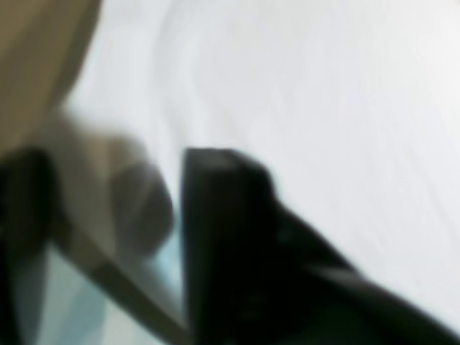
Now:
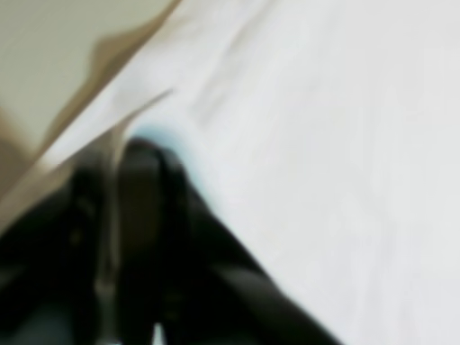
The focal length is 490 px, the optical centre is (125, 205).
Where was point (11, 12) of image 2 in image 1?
out of view
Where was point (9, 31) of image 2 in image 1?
out of view
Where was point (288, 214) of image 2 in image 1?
out of view
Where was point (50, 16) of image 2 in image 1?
out of view
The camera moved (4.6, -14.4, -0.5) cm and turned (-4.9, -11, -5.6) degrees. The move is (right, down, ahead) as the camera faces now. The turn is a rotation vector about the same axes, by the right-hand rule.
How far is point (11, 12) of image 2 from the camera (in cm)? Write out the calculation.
In image 1: out of view, so can't triangulate
Depth by eye ≈ 15.9 cm
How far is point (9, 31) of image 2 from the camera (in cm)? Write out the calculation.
In image 1: out of view, so can't triangulate
Depth by eye ≈ 15.7 cm
